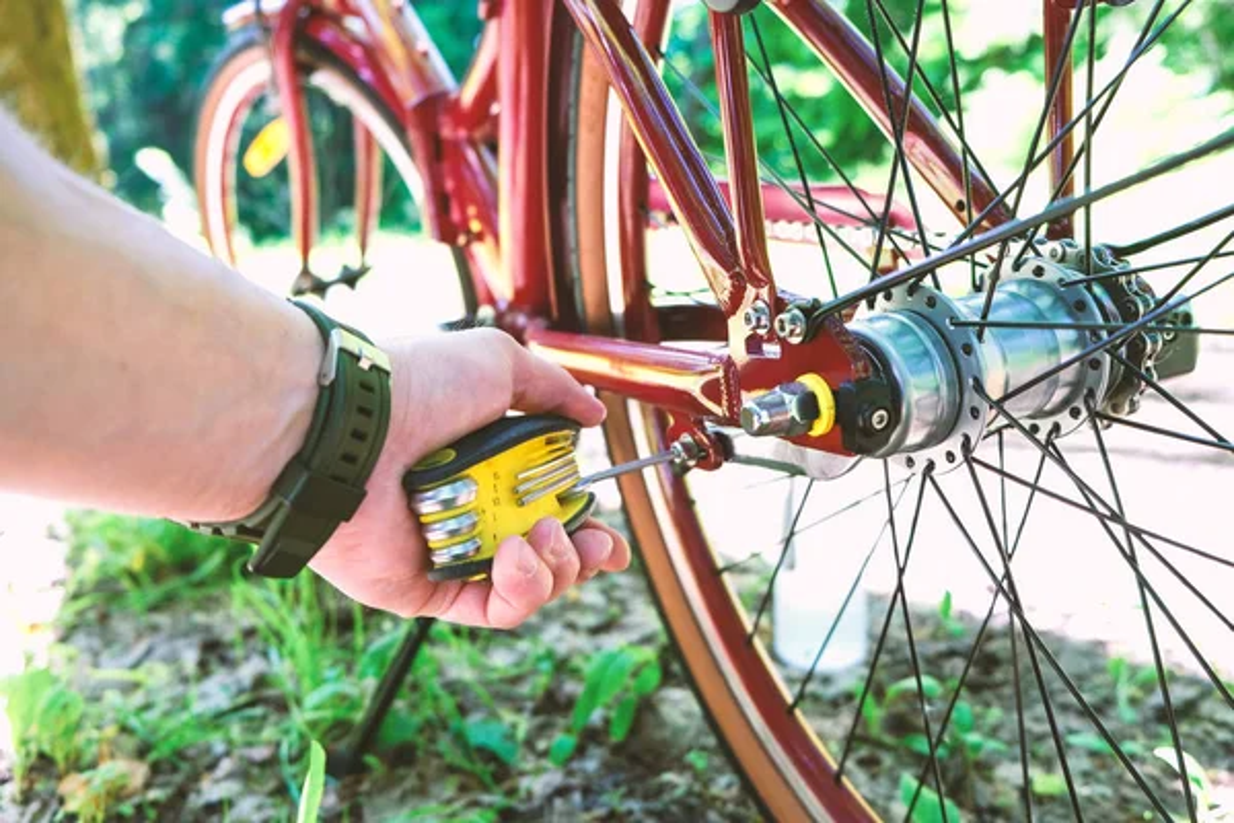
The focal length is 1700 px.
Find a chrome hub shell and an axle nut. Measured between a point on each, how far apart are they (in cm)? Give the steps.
Chrome hub shell: at (986, 361), depth ≈ 48.6 cm
Axle nut: at (790, 410), depth ≈ 49.2 cm
Difference across the image ≈ 5.7 cm
Depth difference = 49.2 - 48.6 = 0.6 cm
Straight-line distance = √(difference across the image² + depth difference²) = √(5.7² + 0.6²) = 5.7 cm
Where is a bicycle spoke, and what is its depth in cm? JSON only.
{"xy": [1146, 614], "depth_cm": 52.4}
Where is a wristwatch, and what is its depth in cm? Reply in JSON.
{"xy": [321, 455], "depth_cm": 46.6}
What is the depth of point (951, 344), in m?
0.489
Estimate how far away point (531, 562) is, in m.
0.488
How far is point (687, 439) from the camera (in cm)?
55.6
